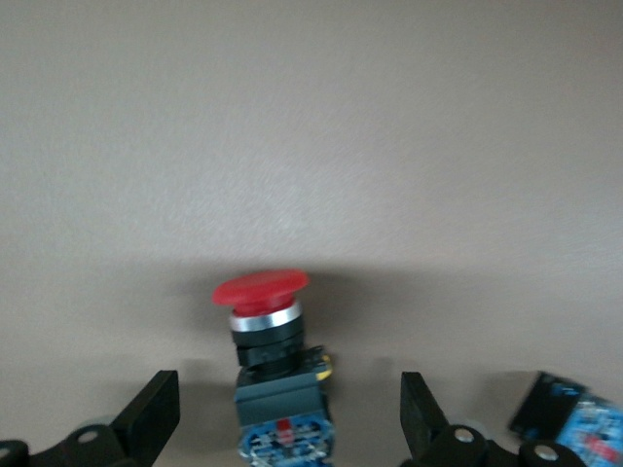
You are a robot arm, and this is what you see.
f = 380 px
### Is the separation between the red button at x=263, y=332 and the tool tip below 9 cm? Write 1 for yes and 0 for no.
1

